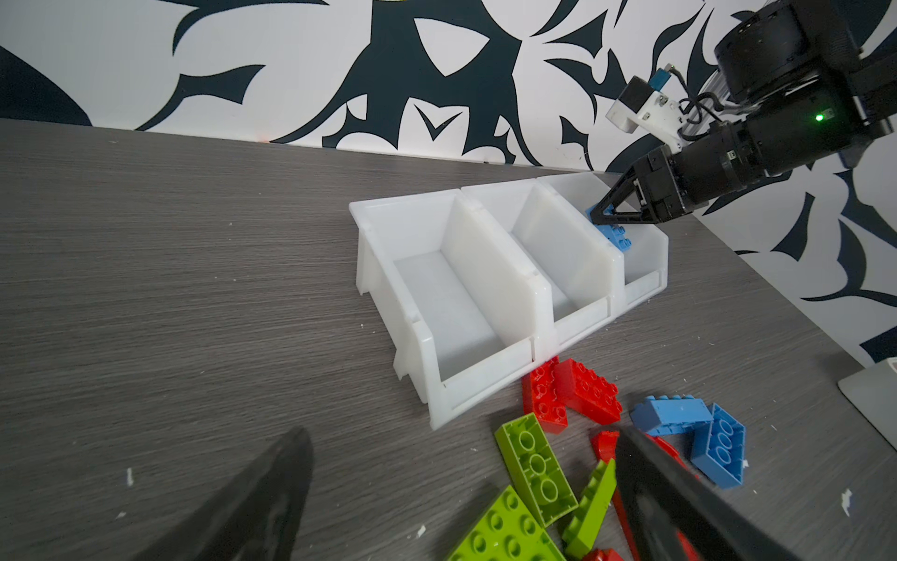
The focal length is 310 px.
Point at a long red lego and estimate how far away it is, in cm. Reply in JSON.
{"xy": [587, 394], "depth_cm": 28.0}
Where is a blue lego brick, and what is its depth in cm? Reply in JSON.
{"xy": [717, 450], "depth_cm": 29.0}
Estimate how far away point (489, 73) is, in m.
0.51
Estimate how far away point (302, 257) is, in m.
0.33
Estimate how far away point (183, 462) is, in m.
0.20
